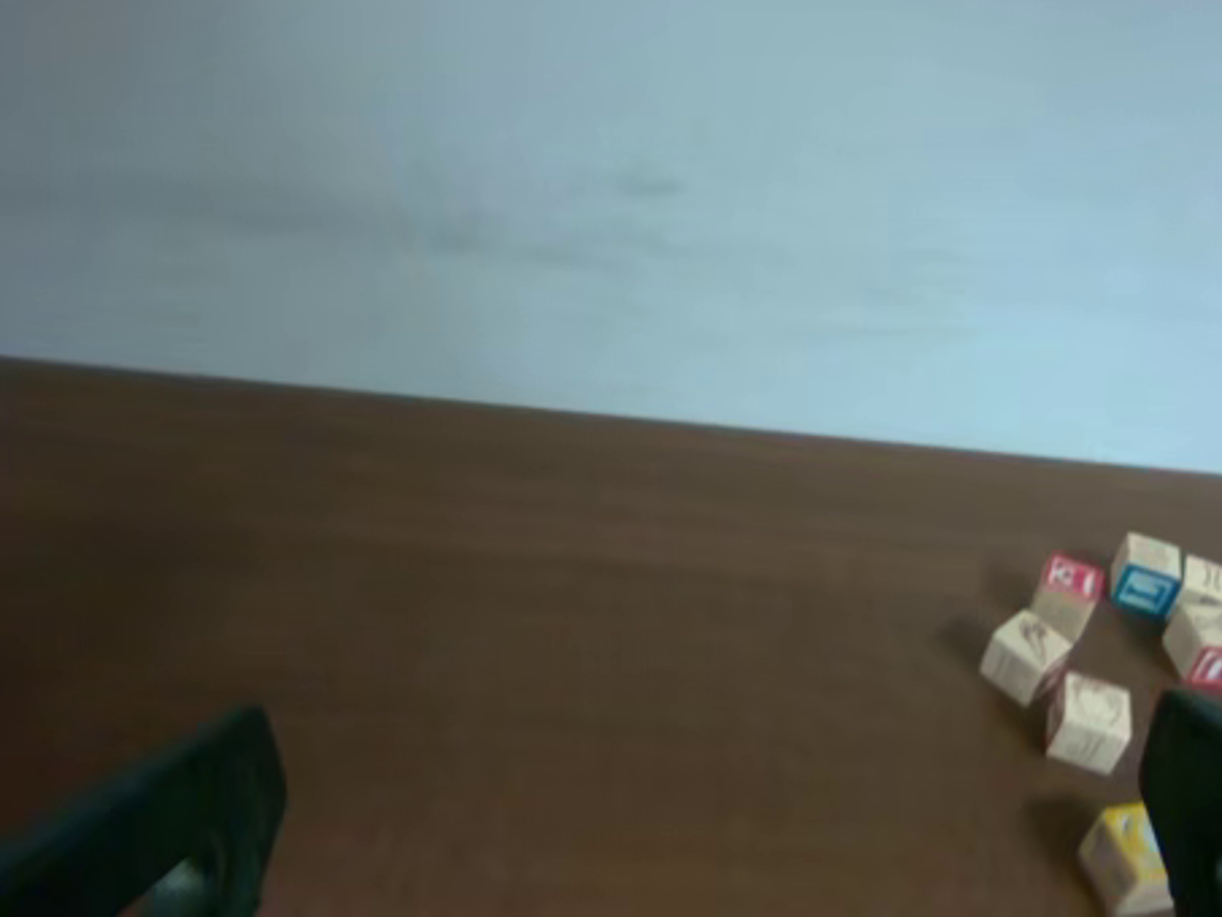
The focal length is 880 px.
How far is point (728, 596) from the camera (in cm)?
49.4
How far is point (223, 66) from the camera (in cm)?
50.6
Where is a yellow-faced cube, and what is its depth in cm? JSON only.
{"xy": [1115, 853], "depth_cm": 35.9}
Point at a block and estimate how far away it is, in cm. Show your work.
Location: (1025, 650)
Opposite edges: (994, 633), (1056, 681)
Size in pixels = √((1056 - 994)² + (681 - 633)²) = 78 px
Real size ≈ 3.8 cm
Depth = focal length · real size / size in pixels = 880 · 3.8 / 78 = 42.9 cm
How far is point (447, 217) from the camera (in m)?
0.552
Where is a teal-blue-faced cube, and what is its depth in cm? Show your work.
Location: (1144, 563)
Opposite edges: (1136, 611), (1156, 540)
Size in pixels = √((1156 - 1136)² + (611 - 540)²) = 74 px
Real size ≈ 4.3 cm
Depth = focal length · real size / size in pixels = 880 · 4.3 / 74 = 51.1 cm
